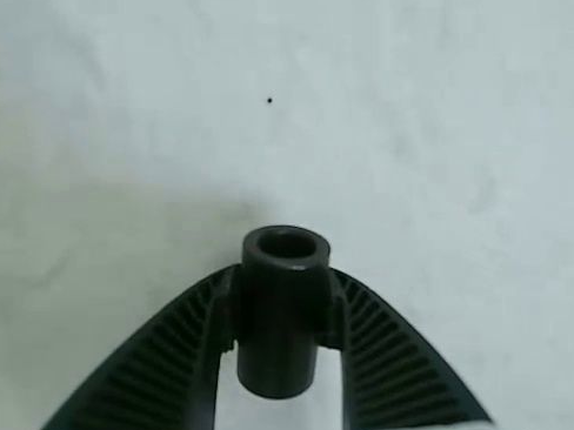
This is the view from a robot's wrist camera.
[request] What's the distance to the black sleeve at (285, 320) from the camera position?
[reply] 11.8 cm
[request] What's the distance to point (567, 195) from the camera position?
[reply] 13.1 cm
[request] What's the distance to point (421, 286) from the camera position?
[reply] 13.5 cm
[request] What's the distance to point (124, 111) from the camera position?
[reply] 12.5 cm
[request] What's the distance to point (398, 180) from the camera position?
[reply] 12.9 cm
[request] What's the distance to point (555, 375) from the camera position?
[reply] 14.2 cm
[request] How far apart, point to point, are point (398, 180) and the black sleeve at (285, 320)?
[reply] 4.4 cm
